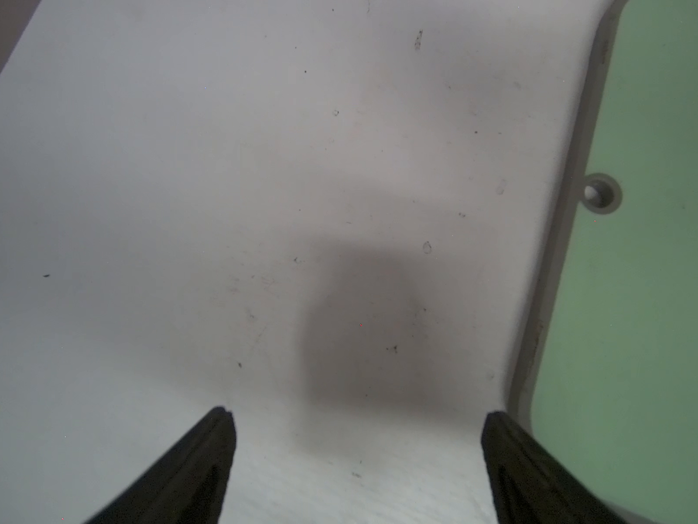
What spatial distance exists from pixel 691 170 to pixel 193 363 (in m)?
0.24

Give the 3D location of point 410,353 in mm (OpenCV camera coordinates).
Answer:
(28, 39, 134)

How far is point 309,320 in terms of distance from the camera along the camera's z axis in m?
0.14

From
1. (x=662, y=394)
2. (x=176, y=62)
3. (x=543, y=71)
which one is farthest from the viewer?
(x=176, y=62)

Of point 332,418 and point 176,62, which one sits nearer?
point 332,418

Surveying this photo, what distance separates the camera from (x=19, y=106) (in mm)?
183

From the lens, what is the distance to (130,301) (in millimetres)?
154

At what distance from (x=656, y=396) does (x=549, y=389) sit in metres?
0.04

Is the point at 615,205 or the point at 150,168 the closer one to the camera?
the point at 615,205

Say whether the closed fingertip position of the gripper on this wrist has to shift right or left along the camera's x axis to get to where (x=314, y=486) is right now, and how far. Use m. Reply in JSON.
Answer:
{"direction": "left", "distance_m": 0.019}

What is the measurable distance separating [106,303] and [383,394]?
0.476 feet

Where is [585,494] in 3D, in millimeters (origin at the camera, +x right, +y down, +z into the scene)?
(51, 47, 62)

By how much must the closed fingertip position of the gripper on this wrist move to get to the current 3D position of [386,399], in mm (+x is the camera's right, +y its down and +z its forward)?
(13, 9, 36)

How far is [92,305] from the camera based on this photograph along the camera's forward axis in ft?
0.51

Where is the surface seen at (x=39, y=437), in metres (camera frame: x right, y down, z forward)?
(-0.148, 0.078, 0.148)

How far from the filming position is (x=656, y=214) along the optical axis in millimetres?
123

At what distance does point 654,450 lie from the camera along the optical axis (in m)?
0.11

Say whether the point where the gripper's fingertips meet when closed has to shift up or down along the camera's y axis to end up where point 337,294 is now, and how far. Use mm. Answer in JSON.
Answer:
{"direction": "up", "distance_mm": 34}

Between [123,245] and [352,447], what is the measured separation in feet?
0.49

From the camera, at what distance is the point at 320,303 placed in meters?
0.14

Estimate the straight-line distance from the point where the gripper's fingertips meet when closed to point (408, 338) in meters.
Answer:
0.05

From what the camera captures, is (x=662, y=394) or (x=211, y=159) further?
(x=211, y=159)

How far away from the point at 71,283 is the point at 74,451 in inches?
2.99

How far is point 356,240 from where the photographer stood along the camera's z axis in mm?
145

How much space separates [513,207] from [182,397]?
17.9 centimetres

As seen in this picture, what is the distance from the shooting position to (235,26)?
0.17 m

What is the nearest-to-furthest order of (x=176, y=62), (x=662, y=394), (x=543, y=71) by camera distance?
(x=662, y=394), (x=543, y=71), (x=176, y=62)
